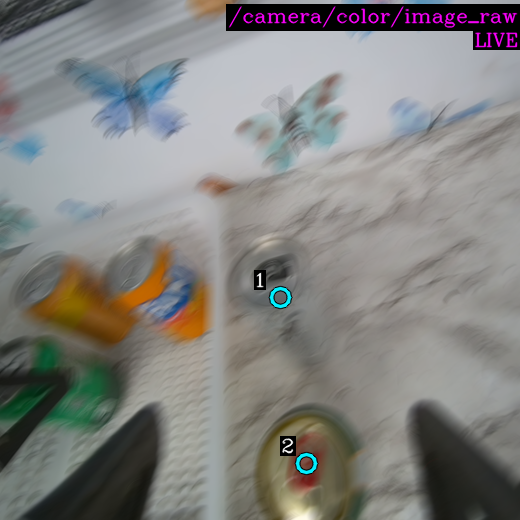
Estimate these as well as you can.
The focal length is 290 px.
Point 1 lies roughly 9.2 cm from the fingertips.
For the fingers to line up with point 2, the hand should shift 1.4 cm right.
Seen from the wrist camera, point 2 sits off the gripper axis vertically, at 7.8 cm down.
